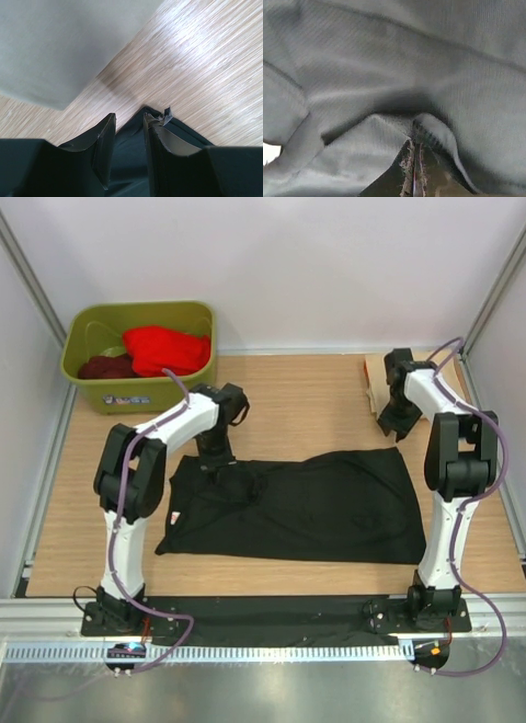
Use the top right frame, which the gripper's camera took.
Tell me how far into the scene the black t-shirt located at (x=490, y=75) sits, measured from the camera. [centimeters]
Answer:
approximately 12.9cm
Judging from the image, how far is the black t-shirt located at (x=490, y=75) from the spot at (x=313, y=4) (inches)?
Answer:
approximately 2.8in
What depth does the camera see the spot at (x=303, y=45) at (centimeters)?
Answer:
approximately 13.6cm
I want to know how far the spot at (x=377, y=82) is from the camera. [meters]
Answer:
approximately 0.141m
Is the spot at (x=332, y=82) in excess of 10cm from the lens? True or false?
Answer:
true
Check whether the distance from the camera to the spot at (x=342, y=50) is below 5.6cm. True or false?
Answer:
false
